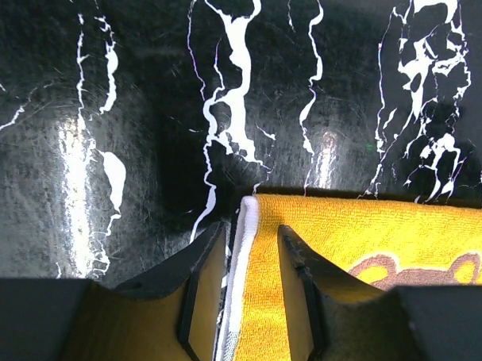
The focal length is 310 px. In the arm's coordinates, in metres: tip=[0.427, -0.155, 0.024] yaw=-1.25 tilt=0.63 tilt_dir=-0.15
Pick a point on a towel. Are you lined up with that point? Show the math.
Towel: at (391, 243)
Where the gripper would land if it went straight down: (249, 230)
Gap right in the picture ≈ 0.088 m
Gap up in the picture ≈ -0.020 m
Picture right, in the arm's axes = (cos(yaw), sin(yaw)) = (cos(-1.25), sin(-1.25)) = (0.315, -0.949)
Picture up, in the arm's axes = (-sin(yaw), cos(yaw)) = (0.949, 0.315)
Move = gap right * picture right + gap up * picture up = 0.088 * (0.315, -0.949) + (-0.020) * (0.949, 0.315) = (0.009, -0.090) m
Target = tip + move = (0.427, -0.155) + (0.009, -0.090) = (0.436, -0.245) m
Length of the move = sqrt(0.009^2 + (-0.090)^2) = 0.090 m
Lined up (within 0.02 m)? 0.090 >= 0.02, so no
